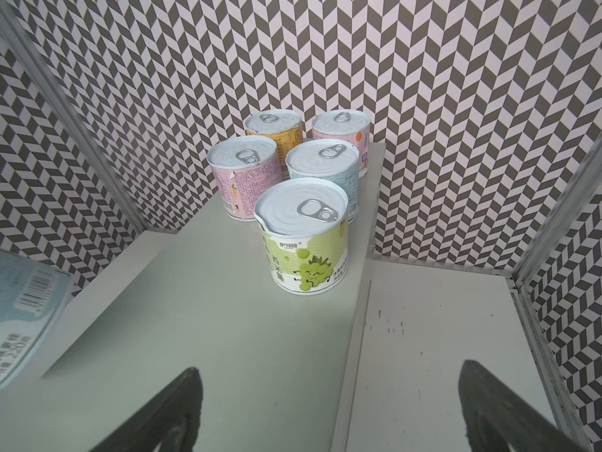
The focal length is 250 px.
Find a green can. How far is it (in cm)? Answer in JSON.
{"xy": [302, 242], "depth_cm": 17.7}
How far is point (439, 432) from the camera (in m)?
0.40
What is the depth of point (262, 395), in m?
0.16
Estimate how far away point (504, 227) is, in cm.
57.2
